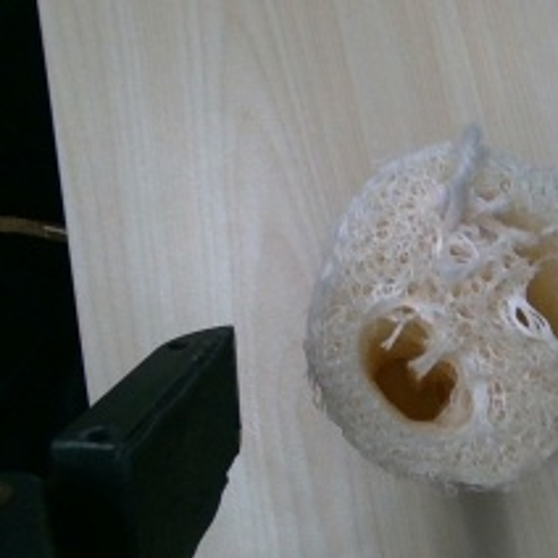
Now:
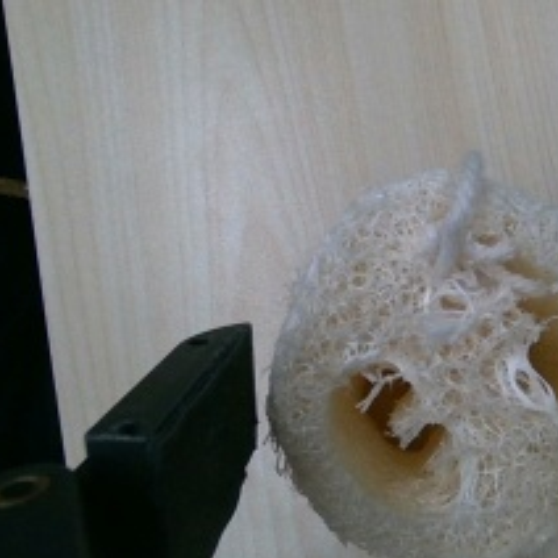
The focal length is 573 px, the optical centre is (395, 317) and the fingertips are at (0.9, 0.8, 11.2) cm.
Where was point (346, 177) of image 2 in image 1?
[352, 187]
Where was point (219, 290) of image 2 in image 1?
[240, 294]
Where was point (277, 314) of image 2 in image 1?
[294, 315]
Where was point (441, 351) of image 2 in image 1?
[452, 291]
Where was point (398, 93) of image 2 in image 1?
[398, 117]
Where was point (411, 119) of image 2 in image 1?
[411, 139]
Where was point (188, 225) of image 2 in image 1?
[211, 237]
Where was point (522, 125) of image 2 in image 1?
[508, 138]
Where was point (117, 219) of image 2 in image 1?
[145, 234]
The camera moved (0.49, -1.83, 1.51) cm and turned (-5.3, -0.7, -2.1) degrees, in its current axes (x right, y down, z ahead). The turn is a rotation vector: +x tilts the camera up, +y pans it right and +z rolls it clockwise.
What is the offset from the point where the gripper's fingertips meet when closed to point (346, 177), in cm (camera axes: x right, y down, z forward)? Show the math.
Match in image 1: (352, 187)
Lens distortion: small
Without the rotation = (352, 187) rotated by (5.3, 0.7, 2.1) degrees = (364, 129)
Parallax in y = 129 - 177 = -48 px
Pixels from centre = 129 - 317 = -188 px
Depth = (focal length * move down - pixels from centre * move ahead) / parallax = (573 * (-1.83) - (-188) * 1.51) / (-48) = (-1048.59 - (-283.88)) / (-48) = -764.71 / (-48) = 15.9 cm
Right of the camera = (x - centre x) * depth / focal length = (346 - 395) * 15.9 / 573 = -1.4 cm
Down from the camera = (y - centre y) * depth / focal length = (177 - 317) * 15.9 / 573 = -3.9 cm
From the fingertips = (right, down, depth) - fingertips = (-1.4, -3.9, 15.9) - (0.9, 0.8, 11.2) = (-2.3, -4.7, 4.7) cm
If I closed now, would that point be between the fingertips? no
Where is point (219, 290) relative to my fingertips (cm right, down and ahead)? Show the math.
Match in image 1: (240, 294)
Lens distortion: small
Without the rotation = (240, 294) rotated by (5.3, 0.7, 2.1) degrees = (248, 235)
Parallax in y = 235 - 290 = -55 px
Pixels from centre = 235 - 317 = -82 px
Depth = (focal length * move down - pixels from centre * move ahead) / parallax = (573 * (-1.83) - (-82) * 1.51) / (-55) = (-1048.59 - (-123.82)) / (-55) = -924.77 / (-55) = 16.8 cm
Right of the camera = (x - centre x) * depth / focal length = (219 - 395) * 16.8 / 573 = -5.2 cm
Down from the camera = (y - centre y) * depth / focal length = (290 - 317) * 16.8 / 573 = -0.8 cm
From the fingertips = (right, down, depth) - fingertips = (-5.2, -0.8, 16.8) - (0.9, 0.8, 11.2) = (-6.1, -1.6, 5.6) cm
If I closed now, would that point be between the fingertips? no
